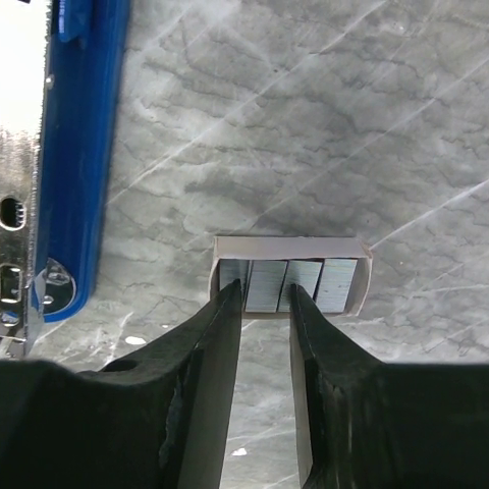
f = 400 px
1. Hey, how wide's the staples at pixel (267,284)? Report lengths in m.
0.012 m
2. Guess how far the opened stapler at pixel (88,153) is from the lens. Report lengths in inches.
4.6 in
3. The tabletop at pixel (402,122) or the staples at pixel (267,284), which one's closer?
the tabletop
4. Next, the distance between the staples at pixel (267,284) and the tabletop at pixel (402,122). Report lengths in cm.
7.4 cm
